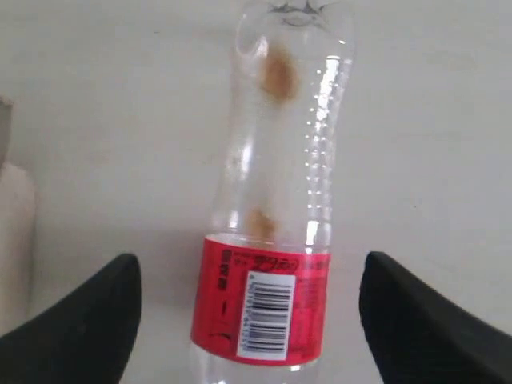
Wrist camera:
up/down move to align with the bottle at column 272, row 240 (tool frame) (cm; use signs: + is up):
-4
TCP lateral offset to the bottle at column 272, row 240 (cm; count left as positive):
-1
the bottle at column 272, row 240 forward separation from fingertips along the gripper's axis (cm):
9
